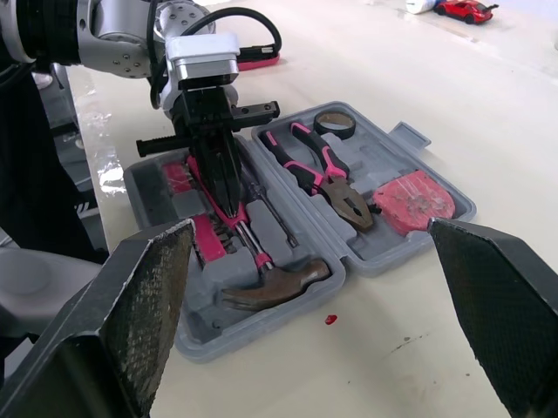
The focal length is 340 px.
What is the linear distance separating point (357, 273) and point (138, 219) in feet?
0.596

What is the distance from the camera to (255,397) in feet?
0.660

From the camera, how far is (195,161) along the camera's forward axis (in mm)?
315

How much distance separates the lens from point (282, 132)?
36.4 cm

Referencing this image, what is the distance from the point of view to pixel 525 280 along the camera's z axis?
64mm

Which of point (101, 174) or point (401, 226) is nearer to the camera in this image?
point (401, 226)

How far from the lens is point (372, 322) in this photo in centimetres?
23.2

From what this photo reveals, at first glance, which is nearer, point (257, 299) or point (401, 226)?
point (257, 299)

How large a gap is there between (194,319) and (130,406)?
0.165 meters

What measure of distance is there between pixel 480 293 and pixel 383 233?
19.8 centimetres

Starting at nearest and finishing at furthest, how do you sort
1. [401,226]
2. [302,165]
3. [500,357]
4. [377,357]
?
[500,357] < [377,357] < [401,226] < [302,165]

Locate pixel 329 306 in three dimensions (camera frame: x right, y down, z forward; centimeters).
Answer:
(3.6, 6.8, 24.0)

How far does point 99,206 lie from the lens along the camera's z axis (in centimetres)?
31.3

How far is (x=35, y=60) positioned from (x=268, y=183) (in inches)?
9.08

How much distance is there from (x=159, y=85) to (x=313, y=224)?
176mm

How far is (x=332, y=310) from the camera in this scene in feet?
0.780

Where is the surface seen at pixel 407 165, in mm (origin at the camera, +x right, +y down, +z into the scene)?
(123, -43, 324)

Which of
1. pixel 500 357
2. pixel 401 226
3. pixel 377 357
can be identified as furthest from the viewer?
pixel 401 226

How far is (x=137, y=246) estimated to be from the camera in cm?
7.2

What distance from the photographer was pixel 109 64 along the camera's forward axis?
303 mm

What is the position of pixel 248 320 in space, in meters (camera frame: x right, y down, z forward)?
(-0.019, 0.071, 0.219)

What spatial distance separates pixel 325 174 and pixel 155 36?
188 millimetres

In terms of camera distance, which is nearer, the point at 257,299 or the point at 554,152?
the point at 257,299
